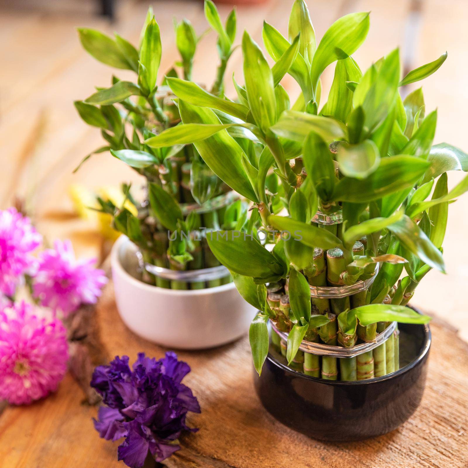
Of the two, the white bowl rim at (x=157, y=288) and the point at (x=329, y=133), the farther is the white bowl rim at (x=157, y=288).
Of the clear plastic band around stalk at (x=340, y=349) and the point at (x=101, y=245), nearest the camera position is the clear plastic band around stalk at (x=340, y=349).
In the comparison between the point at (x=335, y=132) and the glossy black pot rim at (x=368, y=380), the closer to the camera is the point at (x=335, y=132).
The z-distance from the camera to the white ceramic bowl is 76cm.
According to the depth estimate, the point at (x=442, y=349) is 77cm from the camera.
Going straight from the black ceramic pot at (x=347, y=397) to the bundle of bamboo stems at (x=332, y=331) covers 5cm.
